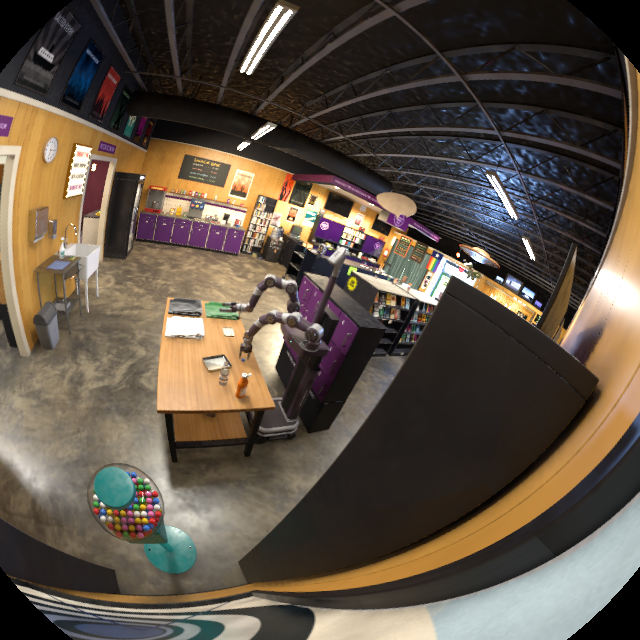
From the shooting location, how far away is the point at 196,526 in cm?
114.0

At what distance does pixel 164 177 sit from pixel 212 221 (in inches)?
85.37

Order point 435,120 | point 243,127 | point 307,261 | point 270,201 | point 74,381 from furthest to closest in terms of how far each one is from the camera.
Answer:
point 270,201 > point 307,261 > point 243,127 > point 435,120 > point 74,381

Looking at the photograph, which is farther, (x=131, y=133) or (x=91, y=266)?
(x=131, y=133)

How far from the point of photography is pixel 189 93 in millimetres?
3239

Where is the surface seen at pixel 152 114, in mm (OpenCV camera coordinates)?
(-3076, -3773, 2548)

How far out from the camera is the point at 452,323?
22.0 cm

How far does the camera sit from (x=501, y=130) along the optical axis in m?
1.397

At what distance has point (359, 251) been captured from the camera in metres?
9.628

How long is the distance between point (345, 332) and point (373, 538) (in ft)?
5.770

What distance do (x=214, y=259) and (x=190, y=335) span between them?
507.6cm

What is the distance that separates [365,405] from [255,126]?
17.186ft

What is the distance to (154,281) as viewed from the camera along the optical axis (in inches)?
154.32

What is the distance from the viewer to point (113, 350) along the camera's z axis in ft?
7.094

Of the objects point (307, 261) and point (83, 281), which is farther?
point (307, 261)

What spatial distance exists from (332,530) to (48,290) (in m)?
3.927

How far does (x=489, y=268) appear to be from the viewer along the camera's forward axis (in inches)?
380.95

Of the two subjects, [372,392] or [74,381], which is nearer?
[74,381]

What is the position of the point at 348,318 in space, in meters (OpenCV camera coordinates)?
(0.232, -0.012, 1.977)

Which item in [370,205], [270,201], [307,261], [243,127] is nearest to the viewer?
[243,127]

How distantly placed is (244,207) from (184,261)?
2.783 metres

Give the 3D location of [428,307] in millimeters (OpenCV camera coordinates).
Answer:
(2238, -258, 4683)

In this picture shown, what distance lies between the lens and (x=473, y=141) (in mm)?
2443
